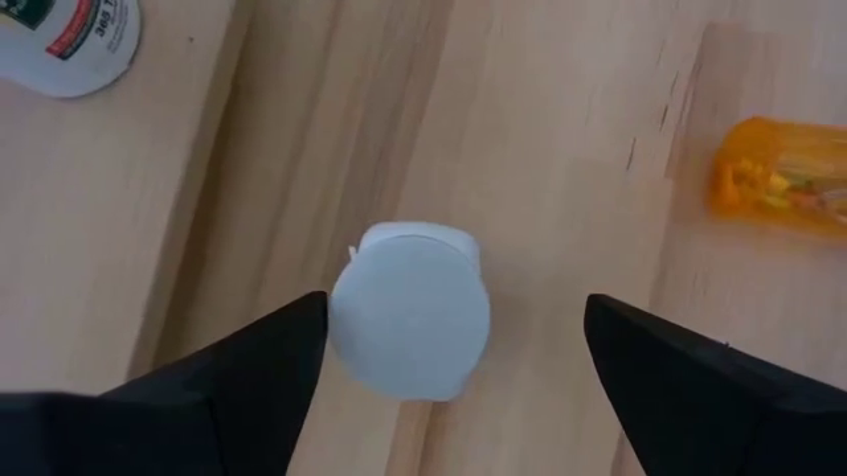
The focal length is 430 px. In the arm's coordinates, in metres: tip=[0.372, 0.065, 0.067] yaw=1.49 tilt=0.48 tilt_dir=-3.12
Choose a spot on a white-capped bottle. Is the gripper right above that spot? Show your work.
White-capped bottle: pixel (412, 328)
Spot straight below the gripper: (466, 316)
Error right in the image ≈ -0.013 m
Error up in the image ≈ -0.002 m
Image right, in the arm's axes = (cos(yaw), sin(yaw)) = (cos(1.49), sin(1.49)) = (0.081, 0.997)
Image up, in the arm's axes = (-sin(yaw), cos(yaw)) = (-0.997, 0.081)
Move = error right · image right + error up · image up = -0.013 · (0.081, 0.997) + (-0.002) · (-0.997, 0.081) = (0.001, -0.013) m
Goal = tip + move = (0.372, 0.065) + (0.001, -0.013) = (0.373, 0.052) m
Distance to move = √(0.001² + (-0.013)²) = 0.013 m
Lined up (within 0.02 m)? 0.013 < 0.02, so yes
